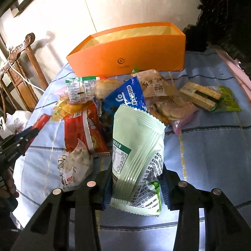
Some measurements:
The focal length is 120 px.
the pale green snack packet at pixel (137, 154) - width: 41 millimeters.
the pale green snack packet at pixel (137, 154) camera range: 89 millimeters.
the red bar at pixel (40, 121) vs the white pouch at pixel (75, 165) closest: The white pouch.
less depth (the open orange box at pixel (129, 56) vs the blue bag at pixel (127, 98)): The blue bag.
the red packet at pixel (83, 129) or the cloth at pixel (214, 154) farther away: The red packet.
